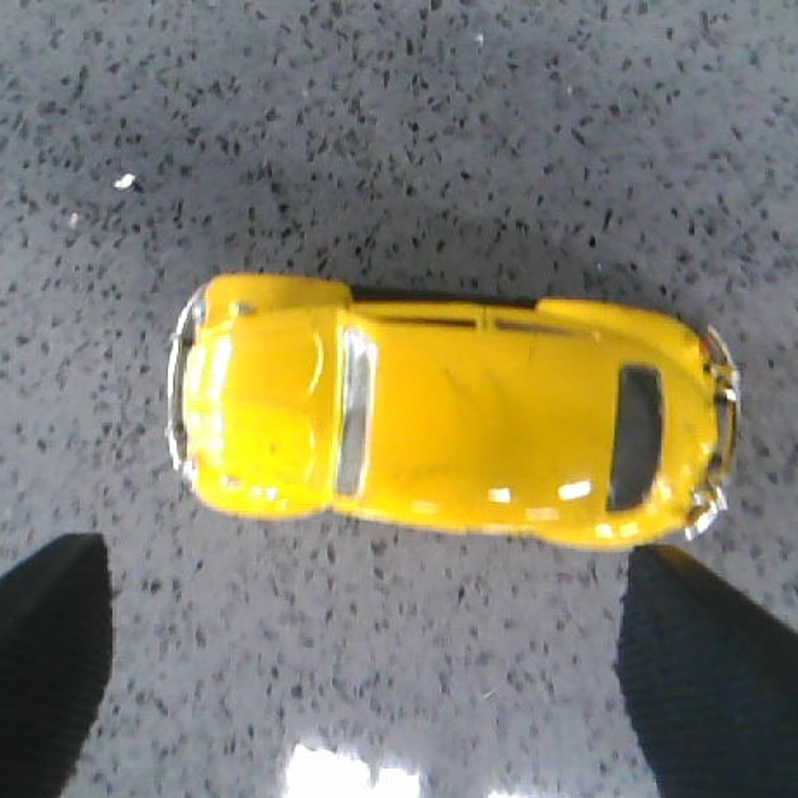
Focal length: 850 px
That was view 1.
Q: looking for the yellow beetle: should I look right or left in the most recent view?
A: right
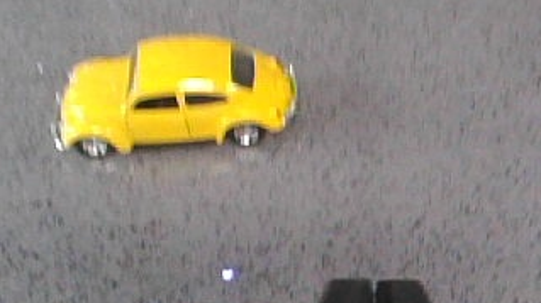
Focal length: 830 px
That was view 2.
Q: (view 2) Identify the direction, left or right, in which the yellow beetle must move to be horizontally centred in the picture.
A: right
